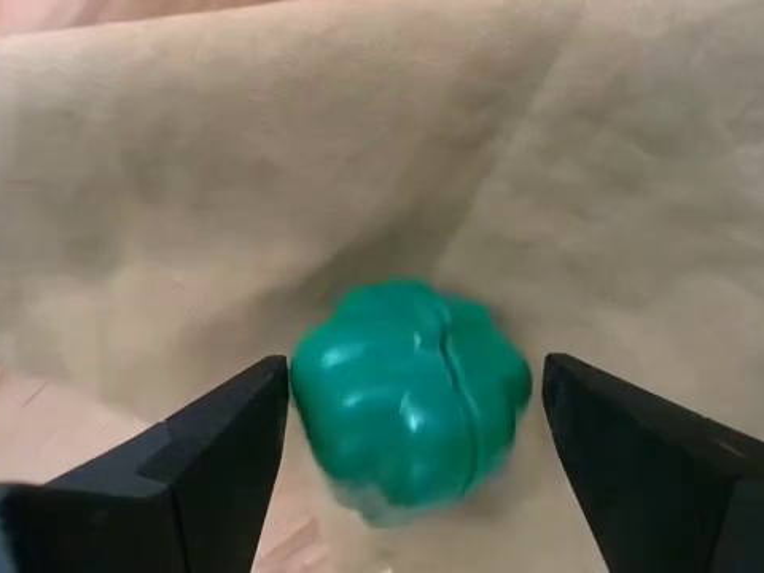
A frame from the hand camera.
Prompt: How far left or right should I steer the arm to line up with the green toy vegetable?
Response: 0.4 cm to the left

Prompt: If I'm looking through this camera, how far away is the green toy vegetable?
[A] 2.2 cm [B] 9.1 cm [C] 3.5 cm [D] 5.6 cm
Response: B

